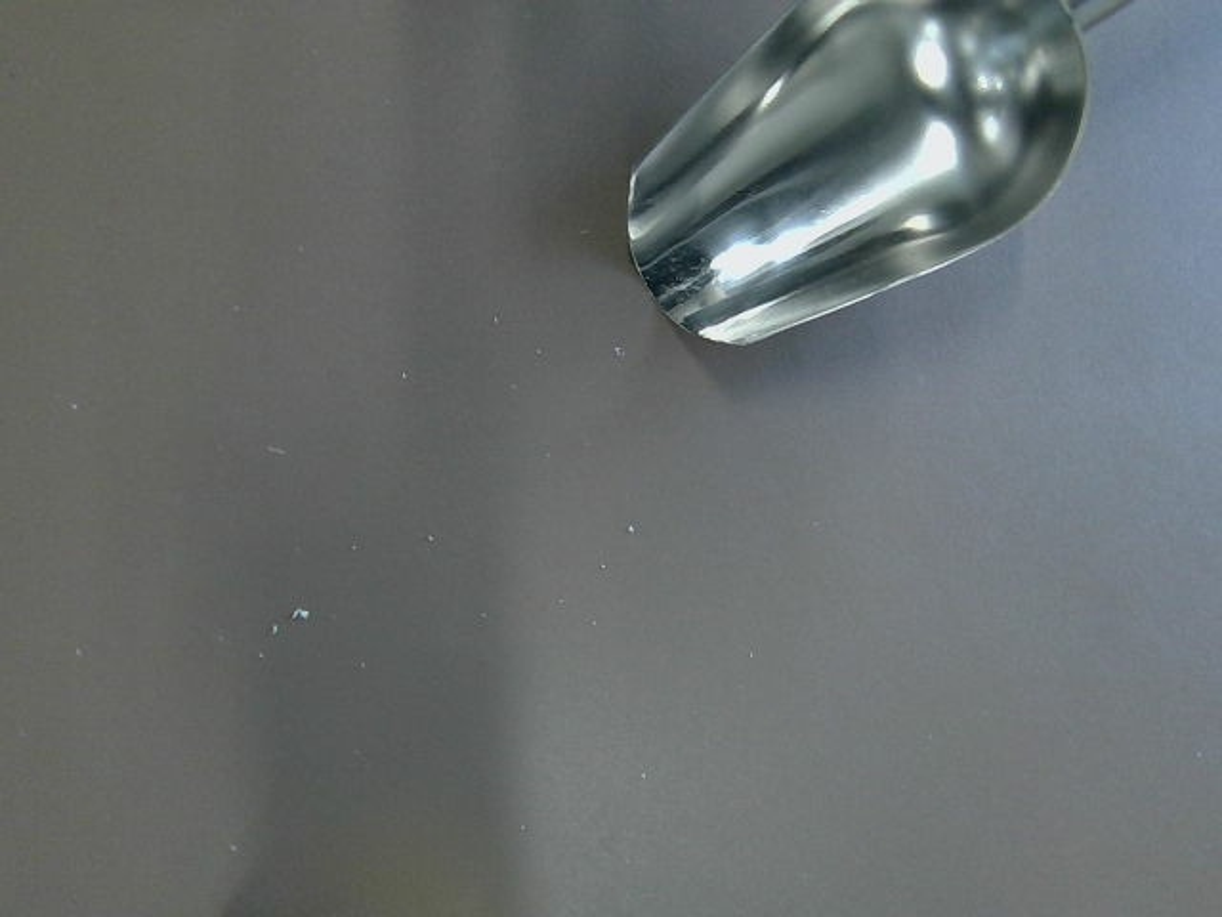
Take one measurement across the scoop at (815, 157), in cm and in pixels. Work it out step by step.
True span ~ 14.9 cm
Edges: (628, 235), (1081, 47)
Apparent span = sqrt((1081 - 628)**2 + (235 - 47)**2) = 490 px
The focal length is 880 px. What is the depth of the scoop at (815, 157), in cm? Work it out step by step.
Depth = focal length * true span / apparent span = 880 * 14.9 / 490 = 26.8 cm
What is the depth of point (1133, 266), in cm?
31.2
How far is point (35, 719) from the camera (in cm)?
30.8
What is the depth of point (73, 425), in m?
0.307
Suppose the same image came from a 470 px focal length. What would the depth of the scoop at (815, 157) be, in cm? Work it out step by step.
Depth = focal length * true span / apparent span = 470 * 14.9 / 490 = 14.3 cm
